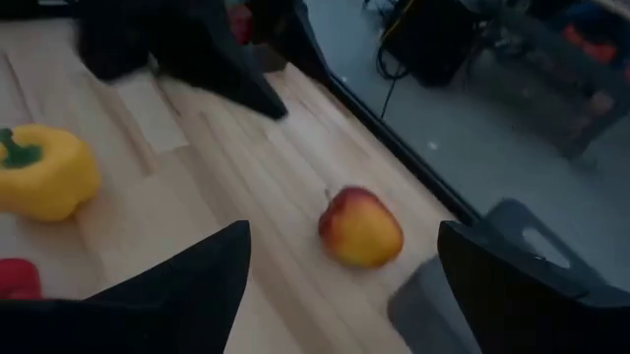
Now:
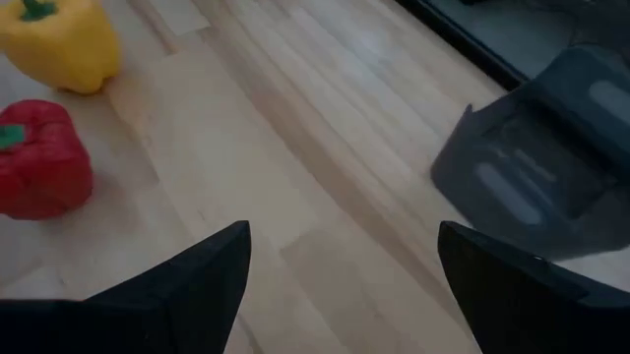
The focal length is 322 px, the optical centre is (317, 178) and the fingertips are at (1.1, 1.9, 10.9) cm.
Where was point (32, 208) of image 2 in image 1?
out of view
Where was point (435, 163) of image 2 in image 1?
[393, 298]
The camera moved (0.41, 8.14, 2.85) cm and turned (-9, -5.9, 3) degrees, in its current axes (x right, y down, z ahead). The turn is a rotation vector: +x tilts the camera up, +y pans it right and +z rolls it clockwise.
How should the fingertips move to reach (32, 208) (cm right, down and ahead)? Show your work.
Match in image 1: out of view, so can't triangulate
Depth by eye ≈ 20.7 cm
Right of the camera ≈ -18.6 cm
Down from the camera ≈ 2.0 cm
From the fingertips = (right, down, depth) − fingertips = (-18.6, 2.0, 20.7) − (1.1, 1.9, 10.9) = (-19.7, 0.1, 9.8) cm
Between the fingers? no
